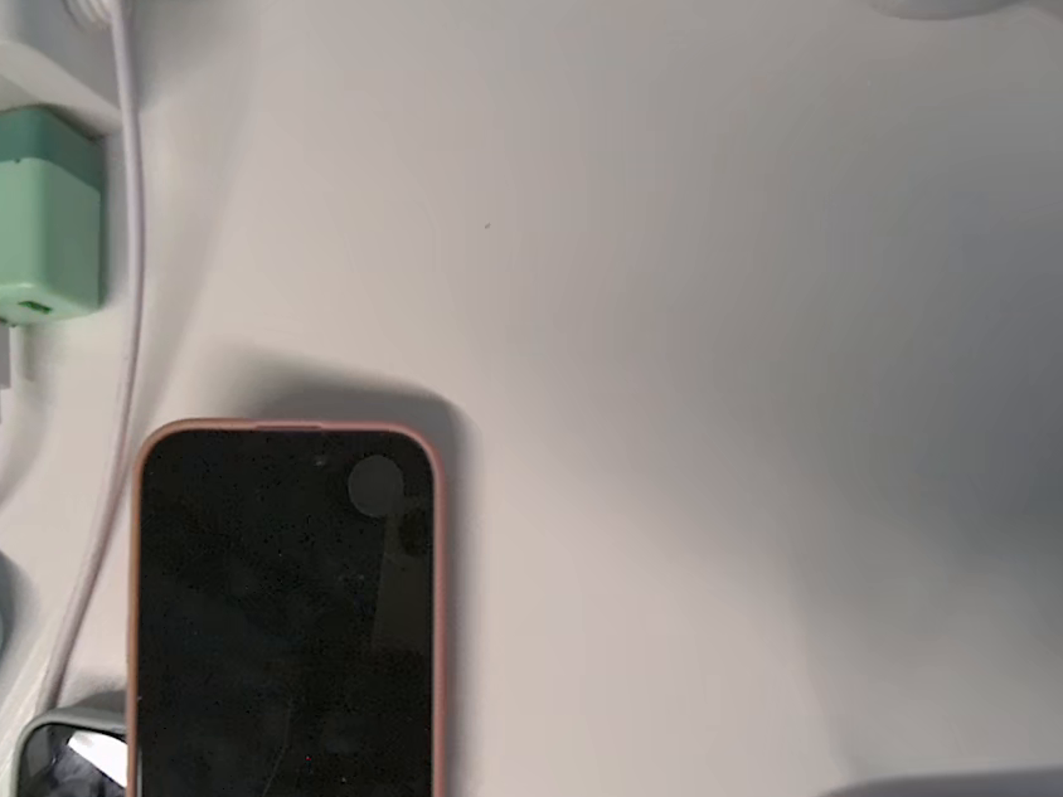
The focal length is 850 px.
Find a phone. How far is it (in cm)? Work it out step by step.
Pixel: (286, 529)
Opposite edges: (128, 763), (442, 766)
Size in pixels = sqrt((442 - 128)^2 + (766 - 763)^2) = 314 px
Physical size ≈ 7.3 cm
Depth = focal length * physical size / size in pixels = 850 * 7.3 / 314 = 19.8 cm
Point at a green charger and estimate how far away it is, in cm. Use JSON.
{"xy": [17, 166], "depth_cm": 21.4}
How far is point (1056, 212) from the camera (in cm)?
18.2
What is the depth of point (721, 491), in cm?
19.5
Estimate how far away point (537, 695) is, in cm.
20.2
